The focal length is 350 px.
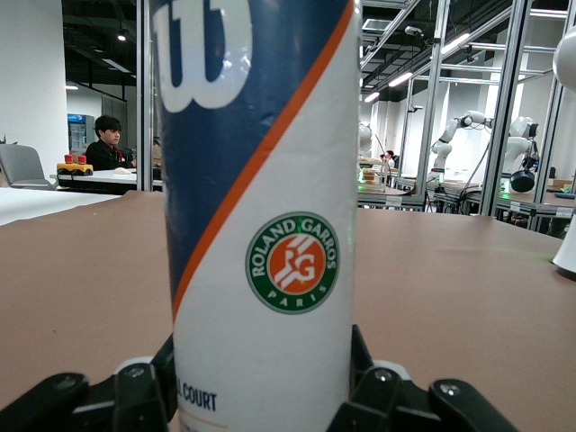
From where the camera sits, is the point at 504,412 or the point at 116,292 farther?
the point at 116,292

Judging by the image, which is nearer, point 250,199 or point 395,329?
point 250,199

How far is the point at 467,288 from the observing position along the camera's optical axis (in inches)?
18.10

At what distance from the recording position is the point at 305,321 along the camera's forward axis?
10.1 cm

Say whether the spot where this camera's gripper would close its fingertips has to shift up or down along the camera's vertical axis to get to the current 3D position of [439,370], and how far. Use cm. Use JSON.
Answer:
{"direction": "down", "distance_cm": 5.4}

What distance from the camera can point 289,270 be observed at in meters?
0.097

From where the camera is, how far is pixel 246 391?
3.94 inches

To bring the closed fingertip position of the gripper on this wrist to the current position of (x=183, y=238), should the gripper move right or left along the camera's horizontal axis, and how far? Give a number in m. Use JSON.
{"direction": "left", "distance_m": 0.020}

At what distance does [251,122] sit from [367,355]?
0.093 metres

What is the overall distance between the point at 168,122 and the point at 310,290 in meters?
0.061

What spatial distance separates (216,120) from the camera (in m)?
0.089

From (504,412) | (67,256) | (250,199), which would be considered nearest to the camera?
(250,199)

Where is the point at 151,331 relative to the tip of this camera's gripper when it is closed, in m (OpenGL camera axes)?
(-0.107, -0.032, -0.129)

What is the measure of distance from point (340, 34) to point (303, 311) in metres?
0.076

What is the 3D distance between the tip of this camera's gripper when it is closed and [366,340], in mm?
167

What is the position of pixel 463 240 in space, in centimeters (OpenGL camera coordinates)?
(37.7, -4.6, -76.0)

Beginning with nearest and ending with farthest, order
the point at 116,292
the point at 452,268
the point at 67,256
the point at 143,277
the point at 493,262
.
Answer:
the point at 116,292 < the point at 143,277 < the point at 67,256 < the point at 452,268 < the point at 493,262

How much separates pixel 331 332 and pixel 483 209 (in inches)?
49.31

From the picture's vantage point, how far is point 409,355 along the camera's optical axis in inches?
11.28

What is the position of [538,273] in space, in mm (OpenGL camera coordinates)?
(394, -85, -550)

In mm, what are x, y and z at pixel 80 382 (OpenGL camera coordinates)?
(-64, -49, -105)

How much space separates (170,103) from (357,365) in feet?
0.342

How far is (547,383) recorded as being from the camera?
257 mm

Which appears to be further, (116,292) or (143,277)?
(143,277)

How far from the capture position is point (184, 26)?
0.087m

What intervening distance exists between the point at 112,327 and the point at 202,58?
0.279 metres

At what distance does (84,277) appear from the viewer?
0.403 m
